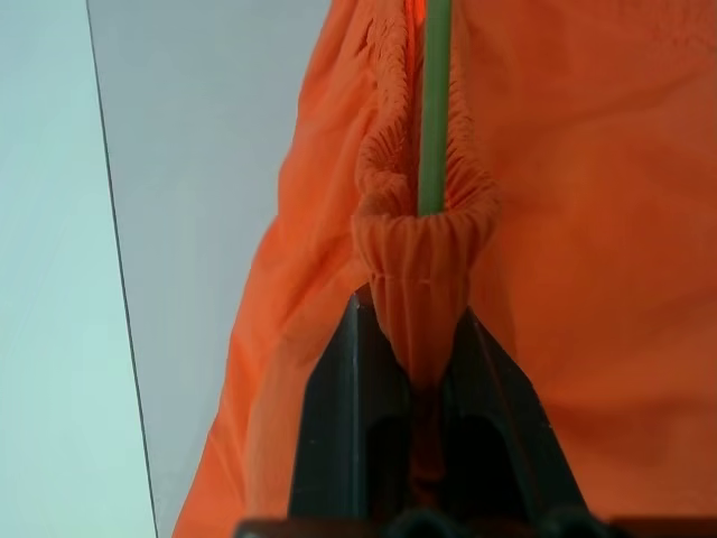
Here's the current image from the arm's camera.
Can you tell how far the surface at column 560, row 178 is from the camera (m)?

About 0.170 m.

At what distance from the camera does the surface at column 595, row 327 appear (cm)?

Approximately 15.8 cm.

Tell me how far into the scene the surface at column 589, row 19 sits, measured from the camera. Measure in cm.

Roughly 18.4 cm from the viewpoint.

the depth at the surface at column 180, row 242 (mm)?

Close to 286 mm.

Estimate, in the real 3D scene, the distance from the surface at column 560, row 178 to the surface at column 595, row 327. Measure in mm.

Approximately 58 mm.

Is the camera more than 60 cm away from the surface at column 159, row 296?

no

